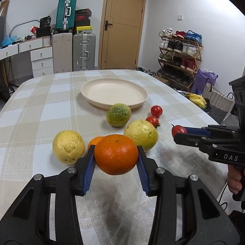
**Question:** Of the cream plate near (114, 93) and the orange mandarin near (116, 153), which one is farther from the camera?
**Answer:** the cream plate

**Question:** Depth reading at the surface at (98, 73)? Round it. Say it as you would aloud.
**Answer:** fifty-three centimetres

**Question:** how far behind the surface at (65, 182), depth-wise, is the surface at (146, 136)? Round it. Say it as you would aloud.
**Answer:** ten centimetres

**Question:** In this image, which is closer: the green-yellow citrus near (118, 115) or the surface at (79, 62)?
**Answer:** the green-yellow citrus near (118, 115)

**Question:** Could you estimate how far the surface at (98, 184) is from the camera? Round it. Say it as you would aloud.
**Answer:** fourteen centimetres

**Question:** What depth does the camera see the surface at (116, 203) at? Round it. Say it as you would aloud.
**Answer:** twelve centimetres

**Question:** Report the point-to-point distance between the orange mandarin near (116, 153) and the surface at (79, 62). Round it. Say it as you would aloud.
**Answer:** one hundred eighty-five centimetres

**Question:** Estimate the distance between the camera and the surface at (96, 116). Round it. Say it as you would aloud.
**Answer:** twenty-six centimetres

